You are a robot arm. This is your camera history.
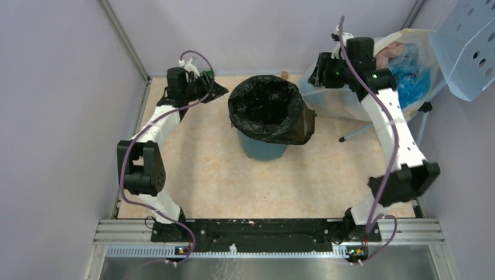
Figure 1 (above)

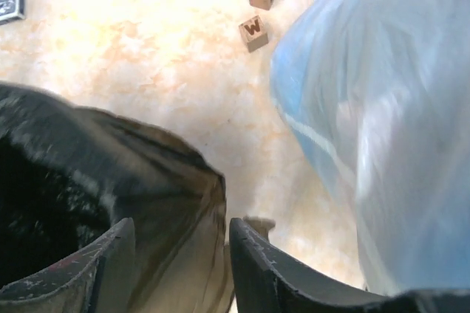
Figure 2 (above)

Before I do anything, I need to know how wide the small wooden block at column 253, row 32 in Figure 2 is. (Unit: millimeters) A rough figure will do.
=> 32 mm.
